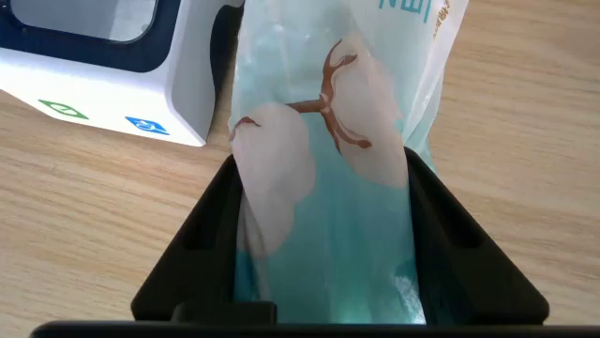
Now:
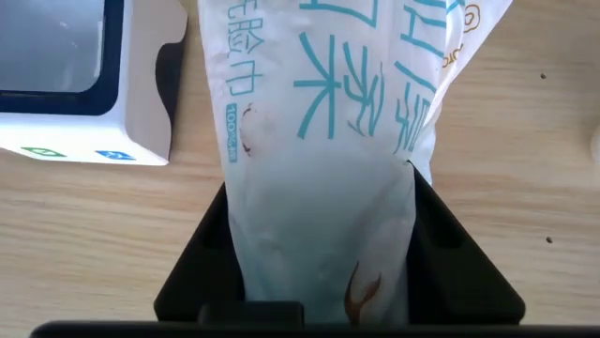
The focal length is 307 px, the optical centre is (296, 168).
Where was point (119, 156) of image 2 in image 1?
[151, 127]
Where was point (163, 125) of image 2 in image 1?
[208, 98]
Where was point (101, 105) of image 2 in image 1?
[148, 61]
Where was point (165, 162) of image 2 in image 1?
[201, 143]
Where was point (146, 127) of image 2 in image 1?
[191, 98]
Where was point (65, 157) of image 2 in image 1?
[86, 119]
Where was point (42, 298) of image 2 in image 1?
[34, 280]
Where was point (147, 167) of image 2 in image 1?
[179, 146]
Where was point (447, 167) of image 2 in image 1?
[526, 198]
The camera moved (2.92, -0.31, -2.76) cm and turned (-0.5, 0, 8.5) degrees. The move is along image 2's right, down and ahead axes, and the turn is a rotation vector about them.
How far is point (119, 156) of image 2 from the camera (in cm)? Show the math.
In image 1: (151, 127)
Lens distortion: small
Without the rotation = (151, 127) rotated by (0.5, 0, -8.5) degrees = (146, 146)
Disparity in x = 146 - 119 = 27 px
Pixels from centre = 146 - 296 = -150 px
Depth = (focal length * move right - pixels from centre * move ahead) / disparity = (307 * 2.92 - (-150) * (-2.76)) / 27 = (896.44 - 414) / 27 = 482.44 / 27 = 17.9 cm
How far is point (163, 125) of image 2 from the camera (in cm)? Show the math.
In image 1: (208, 98)
Lens distortion: small
Without the rotation = (208, 98) rotated by (0.5, 0, -8.5) degrees = (198, 109)
Disparity in x = 198 - 163 = 35 px
Pixels from centre = 198 - 296 = -98 px
Depth = (focal length * move right - pixels from centre * move ahead) / disparity = (307 * 2.92 - (-98) * (-2.76)) / 35 = (896.44 - 270.48) / 35 = 625.96 / 35 = 17.9 cm
